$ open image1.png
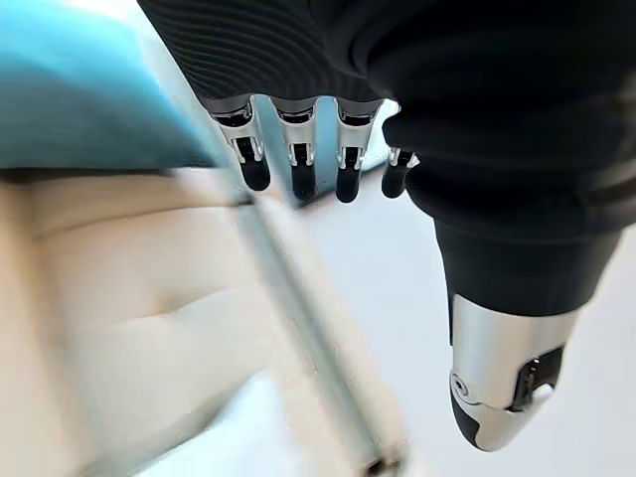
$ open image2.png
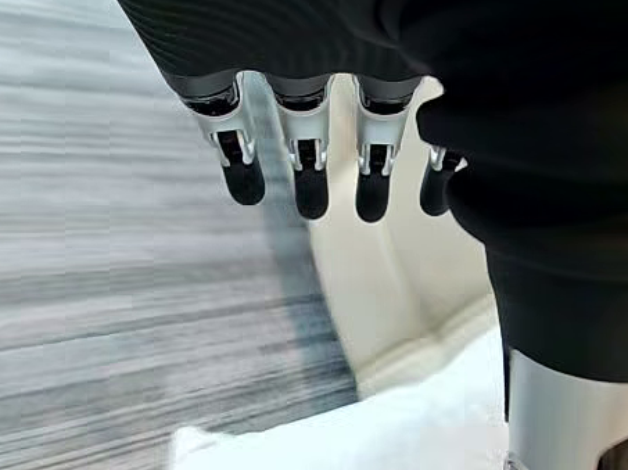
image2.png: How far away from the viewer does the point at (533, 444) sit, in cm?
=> About 6.3 cm from the camera.
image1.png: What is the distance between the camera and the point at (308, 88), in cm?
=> Its depth is about 9.1 cm.
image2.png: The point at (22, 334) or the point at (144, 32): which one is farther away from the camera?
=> I think the point at (22, 334).
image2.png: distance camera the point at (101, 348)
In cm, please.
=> Close to 41.7 cm.
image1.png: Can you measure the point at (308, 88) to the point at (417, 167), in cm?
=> ~4.5 cm
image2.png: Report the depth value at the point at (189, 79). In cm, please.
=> Its depth is about 10.9 cm.
